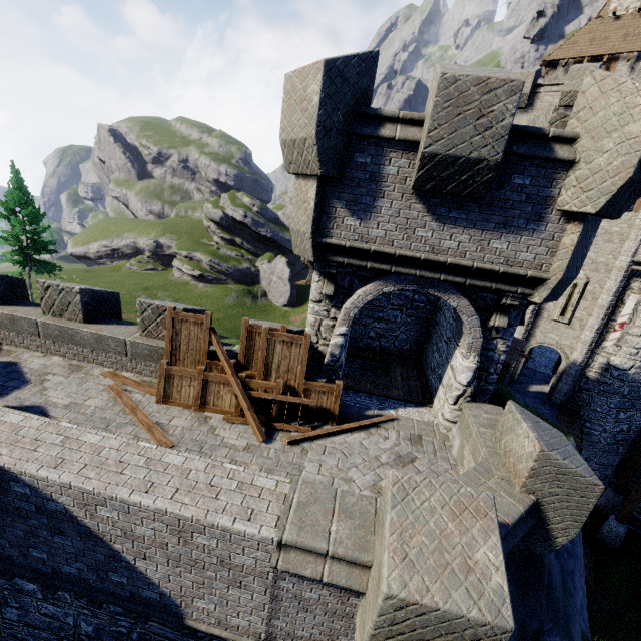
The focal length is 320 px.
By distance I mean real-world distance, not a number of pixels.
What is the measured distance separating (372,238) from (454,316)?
13.1ft

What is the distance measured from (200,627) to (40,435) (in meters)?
4.10

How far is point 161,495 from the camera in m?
4.58

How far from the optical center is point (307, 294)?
60.9 metres

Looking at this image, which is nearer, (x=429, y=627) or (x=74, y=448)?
(x=429, y=627)

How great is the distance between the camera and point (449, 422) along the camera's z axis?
8188 millimetres

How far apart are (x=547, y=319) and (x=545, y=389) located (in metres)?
4.87

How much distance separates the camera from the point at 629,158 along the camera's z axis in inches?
203

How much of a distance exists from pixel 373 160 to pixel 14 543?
9.32m

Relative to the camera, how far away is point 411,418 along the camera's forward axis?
343 inches

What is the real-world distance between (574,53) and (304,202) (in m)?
32.9

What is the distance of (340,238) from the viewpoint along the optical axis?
6.91 metres

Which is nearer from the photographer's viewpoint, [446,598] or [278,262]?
[446,598]

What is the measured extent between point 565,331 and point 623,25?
1000 inches

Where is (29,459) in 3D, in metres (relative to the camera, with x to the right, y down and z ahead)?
(-4.38, 2.09, 4.82)

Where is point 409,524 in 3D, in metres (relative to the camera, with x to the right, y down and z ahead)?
(1.06, 2.44, 3.84)

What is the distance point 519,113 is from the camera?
20.0 metres

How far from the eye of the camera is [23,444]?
16.6 ft

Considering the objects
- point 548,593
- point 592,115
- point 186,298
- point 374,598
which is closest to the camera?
point 374,598

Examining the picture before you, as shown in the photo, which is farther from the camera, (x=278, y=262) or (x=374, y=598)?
(x=278, y=262)

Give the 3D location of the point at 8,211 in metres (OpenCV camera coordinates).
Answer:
(-30.62, -10.66, 31.45)

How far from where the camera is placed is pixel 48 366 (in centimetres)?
870

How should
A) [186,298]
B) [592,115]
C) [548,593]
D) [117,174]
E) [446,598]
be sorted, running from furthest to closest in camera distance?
[117,174] > [186,298] > [548,593] > [592,115] > [446,598]
